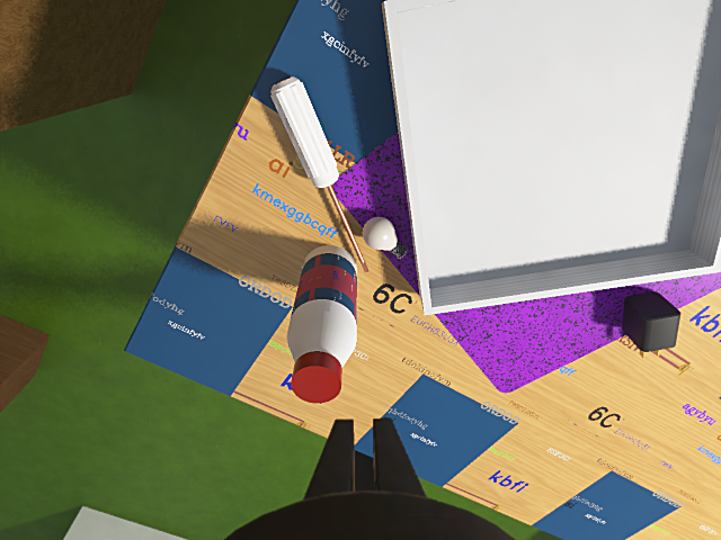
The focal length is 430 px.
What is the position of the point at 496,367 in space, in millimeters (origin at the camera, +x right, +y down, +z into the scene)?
(137, 98, 429)

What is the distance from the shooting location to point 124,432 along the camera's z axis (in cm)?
144.0

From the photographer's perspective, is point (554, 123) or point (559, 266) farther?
point (559, 266)

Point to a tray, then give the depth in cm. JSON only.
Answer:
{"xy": [557, 144], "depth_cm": 31.8}

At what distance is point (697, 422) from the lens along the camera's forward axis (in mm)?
471

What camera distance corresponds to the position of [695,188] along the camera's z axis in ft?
1.100

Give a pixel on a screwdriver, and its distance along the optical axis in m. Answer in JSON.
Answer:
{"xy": [310, 142], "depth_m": 0.299}

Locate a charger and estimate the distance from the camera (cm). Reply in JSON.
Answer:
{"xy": [650, 322], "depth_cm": 35.7}

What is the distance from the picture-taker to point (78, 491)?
1.595m

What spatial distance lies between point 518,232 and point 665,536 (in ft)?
1.759

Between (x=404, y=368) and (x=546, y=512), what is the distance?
31.6 centimetres

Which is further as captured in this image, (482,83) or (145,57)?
(145,57)

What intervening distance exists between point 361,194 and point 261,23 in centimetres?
70.2

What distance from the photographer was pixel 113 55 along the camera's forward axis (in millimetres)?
756

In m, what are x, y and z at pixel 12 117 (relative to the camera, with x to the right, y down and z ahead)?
(-0.480, -0.211, 0.590)

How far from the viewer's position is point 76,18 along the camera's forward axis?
604 millimetres

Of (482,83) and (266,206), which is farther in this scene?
(266,206)

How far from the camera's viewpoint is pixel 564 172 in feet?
1.078

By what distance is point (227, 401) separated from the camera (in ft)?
4.494

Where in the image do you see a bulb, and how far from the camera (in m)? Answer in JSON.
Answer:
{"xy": [383, 236], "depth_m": 0.330}

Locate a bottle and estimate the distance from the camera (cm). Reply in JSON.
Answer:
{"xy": [323, 323], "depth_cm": 27.2}

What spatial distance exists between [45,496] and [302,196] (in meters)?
1.938
